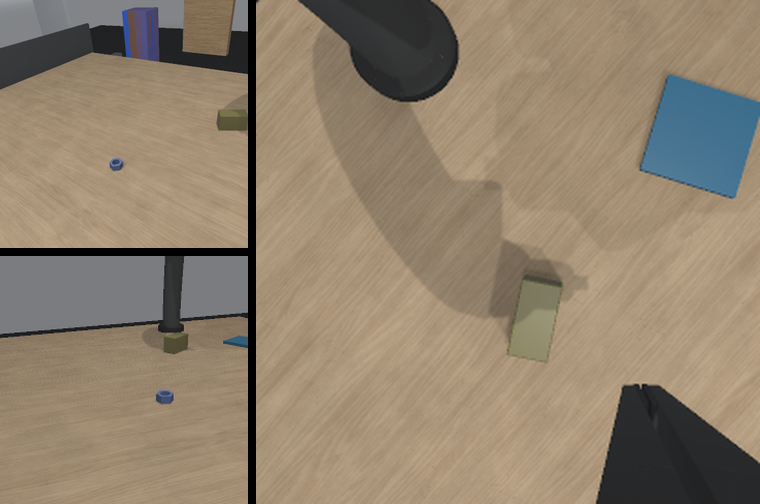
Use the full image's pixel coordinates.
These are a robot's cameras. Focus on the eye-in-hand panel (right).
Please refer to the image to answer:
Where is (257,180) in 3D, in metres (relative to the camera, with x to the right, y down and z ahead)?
(-0.219, -0.064, 0.463)

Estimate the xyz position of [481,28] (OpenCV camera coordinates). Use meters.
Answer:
(-0.024, -0.200, 0.437)

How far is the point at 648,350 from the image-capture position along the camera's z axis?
431 mm

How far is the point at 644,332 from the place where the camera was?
16.96 inches

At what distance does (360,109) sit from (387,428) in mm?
284

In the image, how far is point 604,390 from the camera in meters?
0.44

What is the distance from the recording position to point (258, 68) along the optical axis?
1.506ft

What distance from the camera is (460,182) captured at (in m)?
0.44

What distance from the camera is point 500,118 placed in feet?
1.44

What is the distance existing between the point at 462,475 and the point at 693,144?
1.179 ft

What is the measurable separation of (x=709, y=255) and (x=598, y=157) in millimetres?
134

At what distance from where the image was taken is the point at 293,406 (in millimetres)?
466

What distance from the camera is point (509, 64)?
0.43 meters
